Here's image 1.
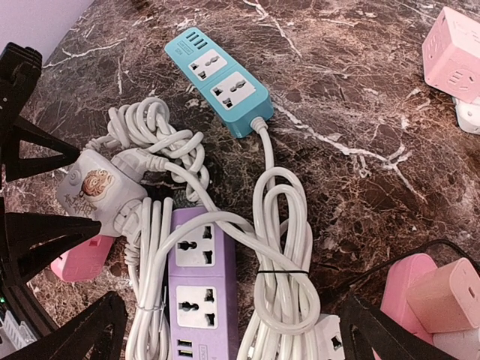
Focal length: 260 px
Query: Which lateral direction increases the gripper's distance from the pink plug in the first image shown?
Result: Left.
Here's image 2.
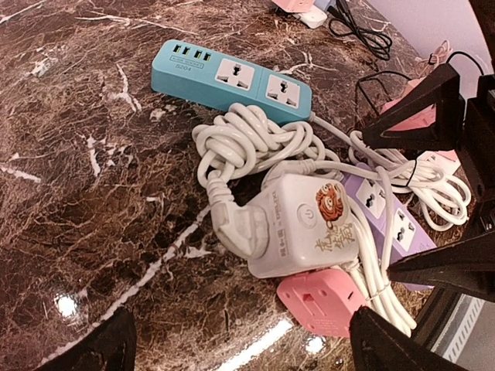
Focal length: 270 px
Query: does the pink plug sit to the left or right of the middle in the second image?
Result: Right.
